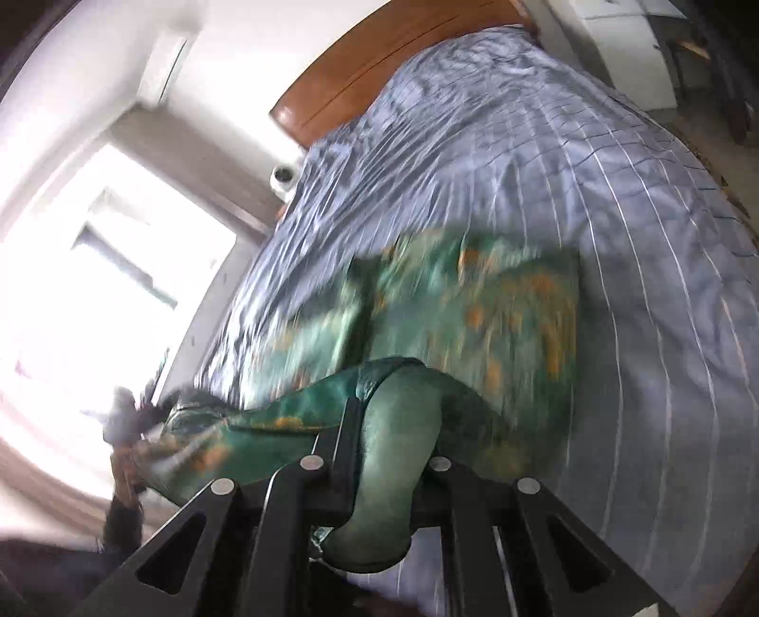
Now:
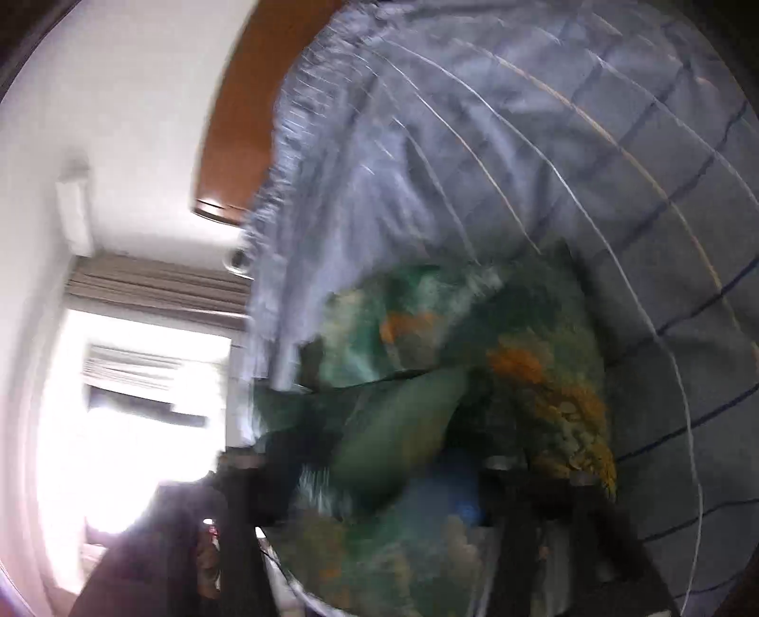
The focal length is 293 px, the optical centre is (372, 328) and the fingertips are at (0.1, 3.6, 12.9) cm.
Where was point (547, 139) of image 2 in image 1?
[594, 208]
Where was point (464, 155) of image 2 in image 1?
[545, 194]
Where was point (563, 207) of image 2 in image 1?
[586, 240]
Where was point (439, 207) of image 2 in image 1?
[516, 214]
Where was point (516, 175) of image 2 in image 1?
[569, 217]
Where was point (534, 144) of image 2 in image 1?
[587, 207]
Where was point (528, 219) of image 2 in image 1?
[566, 239]
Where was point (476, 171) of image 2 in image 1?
[548, 205]
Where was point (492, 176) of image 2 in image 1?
[556, 212]
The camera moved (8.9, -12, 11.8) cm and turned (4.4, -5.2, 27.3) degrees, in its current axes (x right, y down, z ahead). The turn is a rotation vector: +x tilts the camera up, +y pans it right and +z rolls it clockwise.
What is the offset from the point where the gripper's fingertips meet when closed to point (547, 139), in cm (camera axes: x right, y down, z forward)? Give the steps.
Match in image 1: (594, 208)
Lens distortion: too large to triangulate
Depth ≈ 15.4 cm
Right of the camera ≈ 13.0 cm
Down from the camera ≈ -14.0 cm
Offset = (right, down, depth) − fingertips = (13.0, -14.0, 15.4) − (0.1, 3.6, 12.9) = (12.9, -17.6, 2.5) cm
Between the fingers? no
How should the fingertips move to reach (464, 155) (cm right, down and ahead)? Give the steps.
Match in image 1: (545, 194)
Lens distortion: too large to triangulate
Depth ≈ 23.5 cm
Right of the camera ≈ 8.8 cm
Down from the camera ≈ -16.5 cm
Offset = (right, down, depth) − fingertips = (8.8, -16.5, 23.5) − (0.1, 3.6, 12.9) = (8.7, -20.1, 10.6) cm
Between the fingers? no
